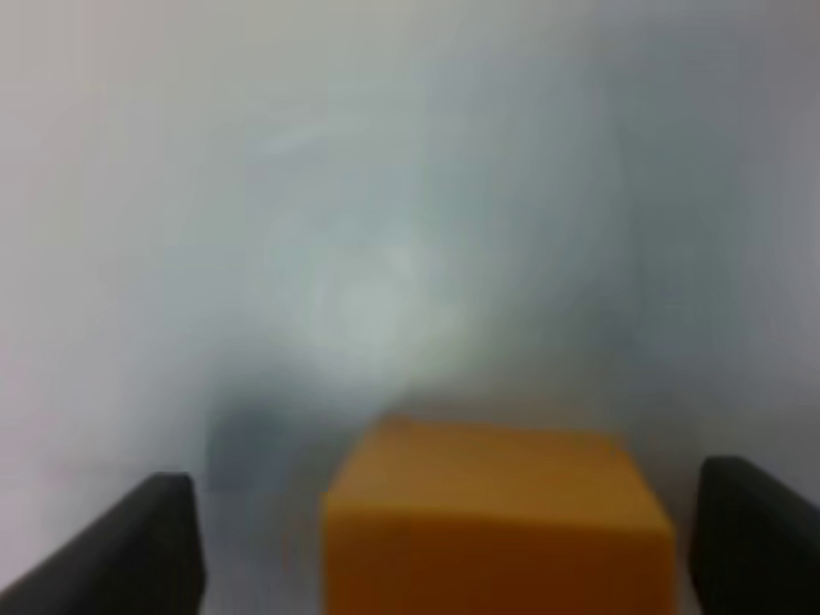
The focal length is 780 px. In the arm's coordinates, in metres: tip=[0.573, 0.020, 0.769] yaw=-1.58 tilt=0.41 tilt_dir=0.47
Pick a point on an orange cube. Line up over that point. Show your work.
Orange cube: at (499, 525)
Spot straight below the gripper: (428, 503)
Error right in the image ≈ 0.013 m
Error up in the image ≈ 0.005 m, ignoring height (the point only appears below the landing spot because of the viewpoint)
Image right, in the arm's axes = (cos(yaw), sin(yaw)) = (cos(-1.58), sin(-1.58)) = (-0.009, -1.000)
Image up, in the arm's axes = (-sin(yaw), cos(yaw)) = (1.000, -0.009)
Move = error right × image right + error up × image up = 0.013 × (-0.009, -1.000) + 0.005 × (1.000, -0.009) = (0.005, -0.013) m
Goal = tip + move = (0.573, 0.020) + (0.005, -0.013) = (0.578, 0.007) m
Distance to move = √(0.005² + (-0.013)²) = 0.014 m
Lined up to begin with (within 0.02 m)? 0.014 < 0.02, so yes
